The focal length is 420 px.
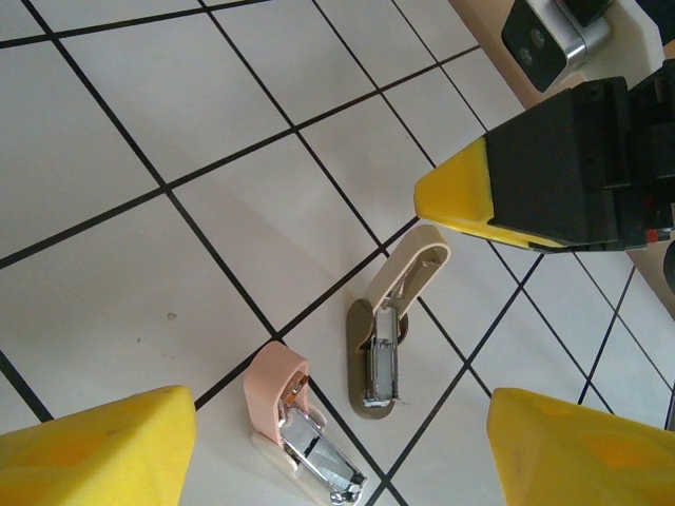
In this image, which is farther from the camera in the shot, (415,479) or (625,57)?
(415,479)

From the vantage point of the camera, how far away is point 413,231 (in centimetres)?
22.1

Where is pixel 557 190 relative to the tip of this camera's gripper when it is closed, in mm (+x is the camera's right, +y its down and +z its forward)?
(82, -59, 62)

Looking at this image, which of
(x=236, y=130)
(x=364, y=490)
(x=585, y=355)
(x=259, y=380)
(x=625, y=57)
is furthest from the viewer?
(x=585, y=355)

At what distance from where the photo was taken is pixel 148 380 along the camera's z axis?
18.9 centimetres

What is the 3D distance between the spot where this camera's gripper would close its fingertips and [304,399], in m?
0.101

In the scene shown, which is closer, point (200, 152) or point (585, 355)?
point (200, 152)

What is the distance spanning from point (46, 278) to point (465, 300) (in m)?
0.258

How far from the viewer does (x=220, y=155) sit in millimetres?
247

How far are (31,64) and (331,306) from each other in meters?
0.202

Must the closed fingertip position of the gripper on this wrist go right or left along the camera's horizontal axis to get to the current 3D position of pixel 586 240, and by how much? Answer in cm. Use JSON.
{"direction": "right", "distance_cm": 9.1}

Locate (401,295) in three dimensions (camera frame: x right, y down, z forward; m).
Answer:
(0.038, 0.023, 0.240)

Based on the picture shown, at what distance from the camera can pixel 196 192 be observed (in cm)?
23.2

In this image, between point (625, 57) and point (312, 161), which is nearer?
point (625, 57)

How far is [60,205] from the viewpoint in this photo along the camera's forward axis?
195mm

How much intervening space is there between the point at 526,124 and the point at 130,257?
0.611 ft

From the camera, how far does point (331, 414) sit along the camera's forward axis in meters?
0.227

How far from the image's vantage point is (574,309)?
376 millimetres

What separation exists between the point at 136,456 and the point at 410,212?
0.877 ft

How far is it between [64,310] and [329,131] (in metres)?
0.199

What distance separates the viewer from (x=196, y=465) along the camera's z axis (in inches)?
7.36

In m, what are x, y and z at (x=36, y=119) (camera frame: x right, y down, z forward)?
(-0.146, -0.066, 0.202)

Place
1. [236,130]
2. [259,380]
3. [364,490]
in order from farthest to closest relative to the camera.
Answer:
1. [236,130]
2. [364,490]
3. [259,380]

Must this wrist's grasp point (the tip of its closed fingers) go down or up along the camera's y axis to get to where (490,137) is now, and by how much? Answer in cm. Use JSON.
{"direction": "up", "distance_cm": 8.1}

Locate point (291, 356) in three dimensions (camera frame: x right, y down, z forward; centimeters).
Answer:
(-1.6, 3.8, 15.5)

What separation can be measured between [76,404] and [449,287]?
237 mm

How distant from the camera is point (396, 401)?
25.0 centimetres
